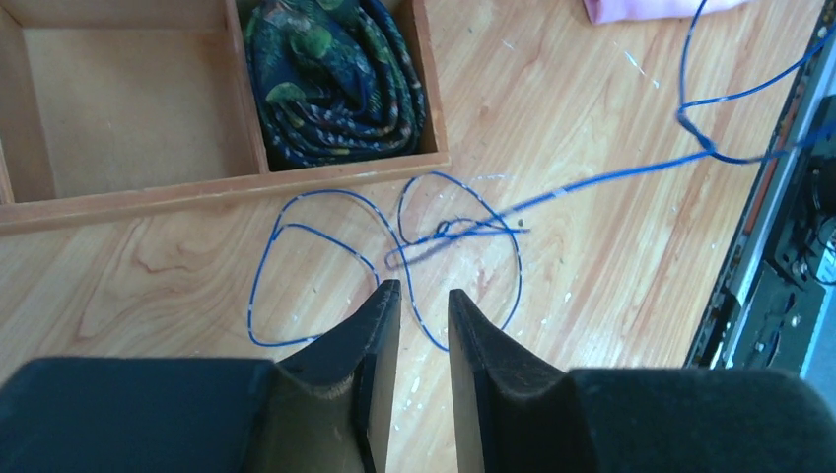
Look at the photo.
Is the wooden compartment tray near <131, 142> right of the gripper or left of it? Left
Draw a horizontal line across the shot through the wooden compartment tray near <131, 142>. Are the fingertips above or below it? Below
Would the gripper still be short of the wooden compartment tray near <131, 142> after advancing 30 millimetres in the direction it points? Yes
